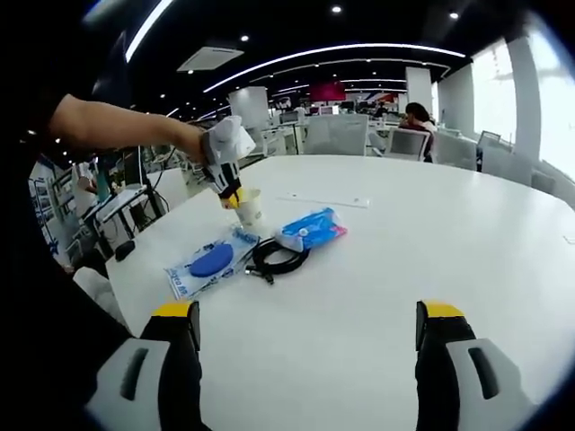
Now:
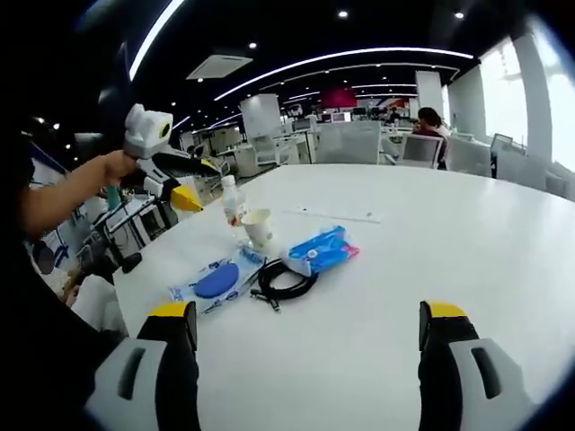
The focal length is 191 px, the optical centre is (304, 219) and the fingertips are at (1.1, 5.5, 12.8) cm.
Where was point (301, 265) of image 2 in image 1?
[293, 241]
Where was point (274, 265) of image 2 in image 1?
[267, 244]
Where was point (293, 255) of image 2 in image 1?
[286, 232]
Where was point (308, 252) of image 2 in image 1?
[300, 231]
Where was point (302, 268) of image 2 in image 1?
[294, 244]
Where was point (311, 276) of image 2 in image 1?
[303, 251]
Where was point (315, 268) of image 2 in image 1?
[307, 244]
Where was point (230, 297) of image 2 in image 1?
[226, 274]
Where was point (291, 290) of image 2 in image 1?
[284, 265]
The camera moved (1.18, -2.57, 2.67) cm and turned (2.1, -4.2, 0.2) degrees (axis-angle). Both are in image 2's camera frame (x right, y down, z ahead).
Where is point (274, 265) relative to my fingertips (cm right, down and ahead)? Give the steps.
Same point in image 1: (267, 244)
Lens distortion: too large to triangulate
Estimated depth ~ 37.3 cm
Right of the camera ~ -6.1 cm
Down from the camera ~ 9.2 cm
From the fingertips = (right, down, depth) - fingertips = (-6.1, 9.2, 37.3) - (1.1, 5.5, 12.8) = (-7.2, 3.7, 24.5) cm
Between the fingers? no
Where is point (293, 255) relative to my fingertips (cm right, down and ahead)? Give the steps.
Same point in image 1: (286, 232)
Lens distortion: small
Without the rotation = (286, 232) rotated by (-2.1, 4.2, -0.2) degrees = (300, 239)
Disparity in y = 239 - 255 = -16 px
Pixels from centre = 239 - 219 = 20 px
Depth = (focal length * move down - pixels from centre * move ahead) / disparity = (191 * (-2.57) - 20 * 2.67) / (-16) = (-490.87 - 53.4) / (-16) = -544.27 / (-16) = 34.0 cm
Right of the camera ~ -2.1 cm
Down from the camera ~ 6.5 cm
From the fingertips = (right, down, depth) - fingertips = (-2.1, 6.5, 34.0) - (1.1, 5.5, 12.8) = (-3.2, 1.0, 21.2) cm
Between the fingers? no
